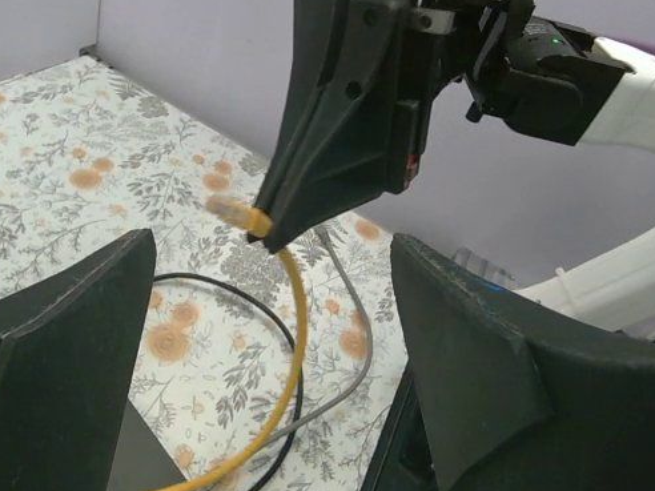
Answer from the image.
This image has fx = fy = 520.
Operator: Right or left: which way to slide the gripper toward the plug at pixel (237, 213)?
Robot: left
